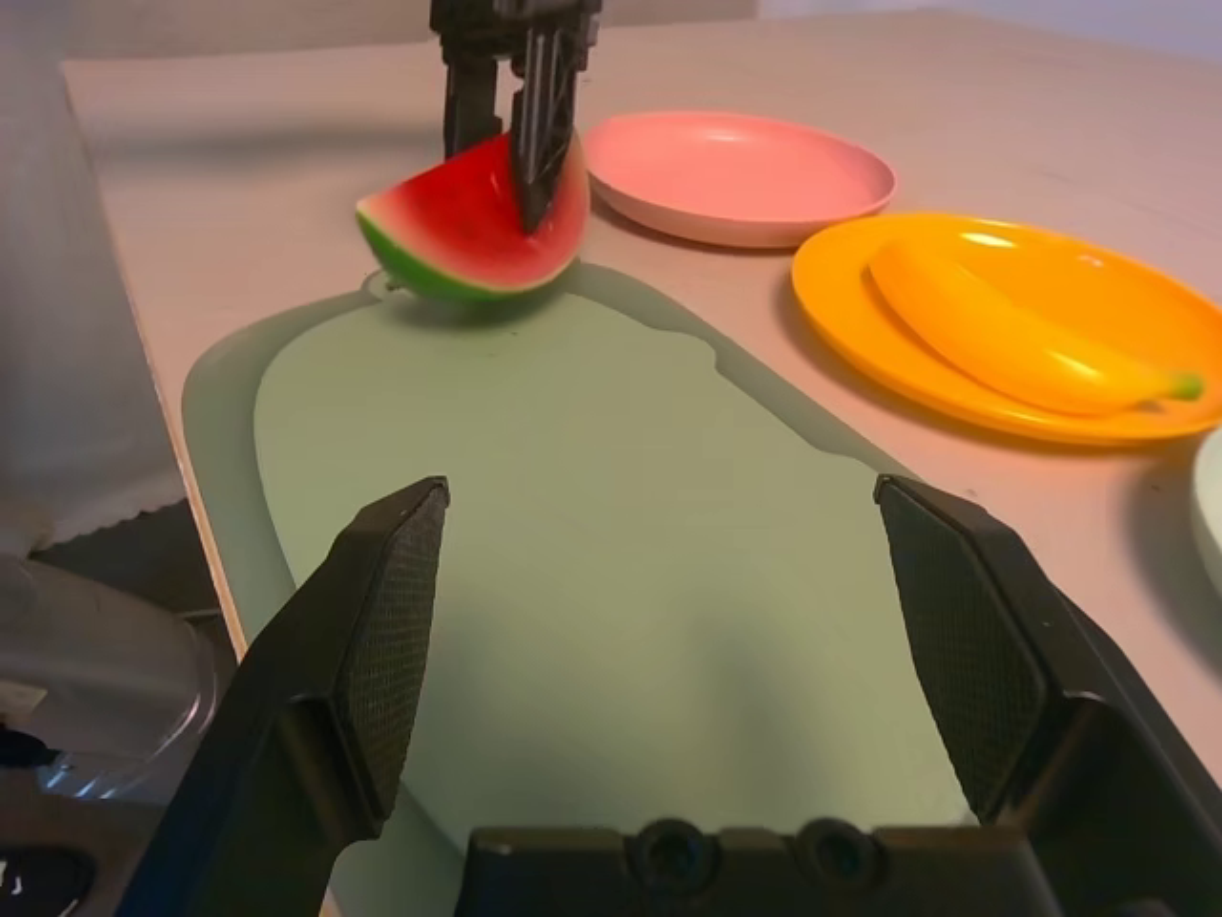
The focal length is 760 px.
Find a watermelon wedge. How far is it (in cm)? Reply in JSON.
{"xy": [447, 237], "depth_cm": 30.1}
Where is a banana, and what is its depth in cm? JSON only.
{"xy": [1016, 352], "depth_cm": 29.9}
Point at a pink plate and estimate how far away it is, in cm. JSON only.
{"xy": [707, 176], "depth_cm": 46.6}
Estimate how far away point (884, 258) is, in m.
0.35
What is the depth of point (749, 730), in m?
0.19
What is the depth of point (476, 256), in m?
0.31
